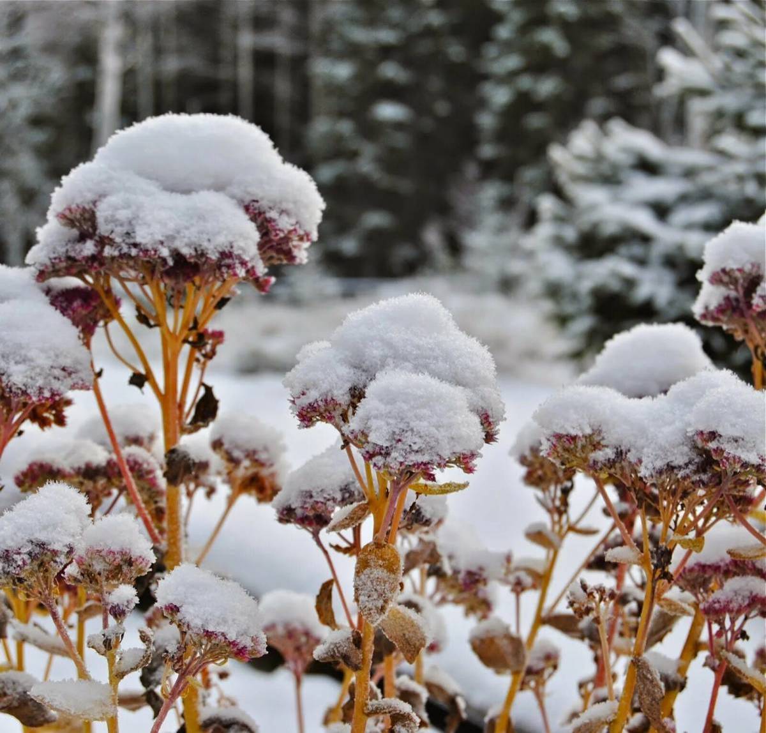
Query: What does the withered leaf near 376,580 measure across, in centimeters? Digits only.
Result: 1.7
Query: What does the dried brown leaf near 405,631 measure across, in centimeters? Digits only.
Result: 1.4
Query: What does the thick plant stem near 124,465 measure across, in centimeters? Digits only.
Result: 0.3
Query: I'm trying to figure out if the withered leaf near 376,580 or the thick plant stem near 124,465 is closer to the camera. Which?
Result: withered leaf
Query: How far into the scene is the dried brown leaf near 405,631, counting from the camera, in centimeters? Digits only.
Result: 43.7
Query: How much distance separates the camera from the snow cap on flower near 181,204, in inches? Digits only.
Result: 19.0
